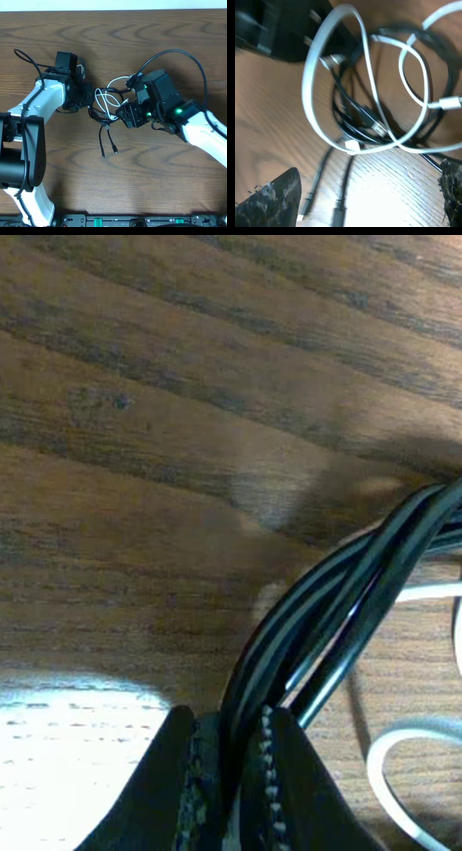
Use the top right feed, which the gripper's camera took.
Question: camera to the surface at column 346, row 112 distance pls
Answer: roughly 0.232 m

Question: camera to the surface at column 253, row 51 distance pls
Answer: roughly 0.158 m

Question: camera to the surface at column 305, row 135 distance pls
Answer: roughly 0.256 m

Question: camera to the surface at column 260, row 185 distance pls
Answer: roughly 0.281 m

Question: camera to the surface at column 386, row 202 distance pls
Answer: roughly 0.197 m

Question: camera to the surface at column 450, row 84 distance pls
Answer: roughly 0.183 m

